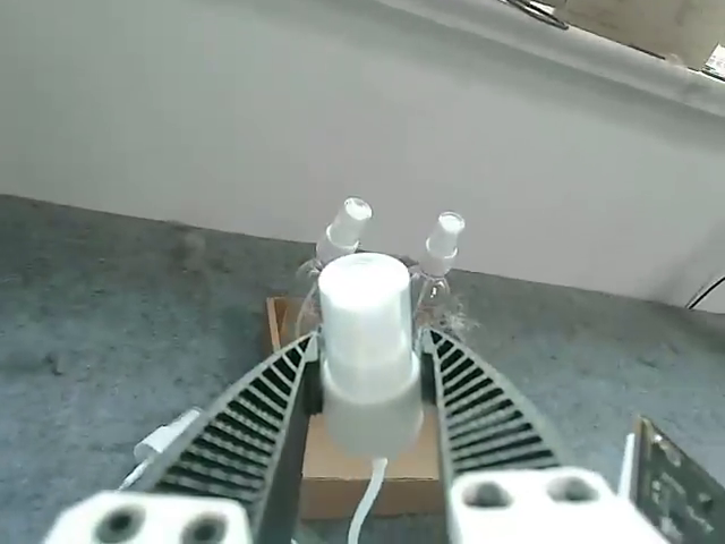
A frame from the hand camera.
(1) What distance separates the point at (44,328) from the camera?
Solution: From where the picture was taken, the point at (44,328) is about 34.0 centimetres away.
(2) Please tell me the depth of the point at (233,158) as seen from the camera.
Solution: The point at (233,158) is at a depth of 46.7 centimetres.
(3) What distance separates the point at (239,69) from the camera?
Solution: In camera coordinates, the point at (239,69) has a depth of 42.3 centimetres.
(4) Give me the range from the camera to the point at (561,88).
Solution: The camera depth at the point at (561,88) is 48.6 centimetres.
